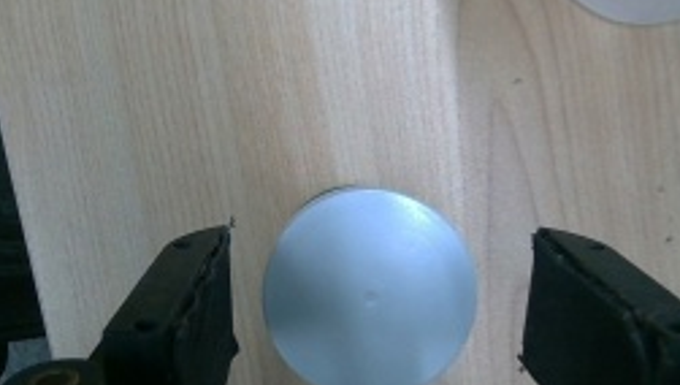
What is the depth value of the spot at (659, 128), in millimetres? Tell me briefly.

Maybe 163 millimetres.

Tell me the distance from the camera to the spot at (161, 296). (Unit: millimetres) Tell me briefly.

Its depth is about 77 millimetres.

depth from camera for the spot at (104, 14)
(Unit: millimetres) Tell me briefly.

Approximately 157 millimetres.

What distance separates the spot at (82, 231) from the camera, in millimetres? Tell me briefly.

Roughly 158 millimetres from the viewpoint.

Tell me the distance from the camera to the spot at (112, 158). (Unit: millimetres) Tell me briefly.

Depth: 158 millimetres.

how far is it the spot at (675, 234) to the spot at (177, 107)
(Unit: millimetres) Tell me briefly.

Around 141 millimetres.

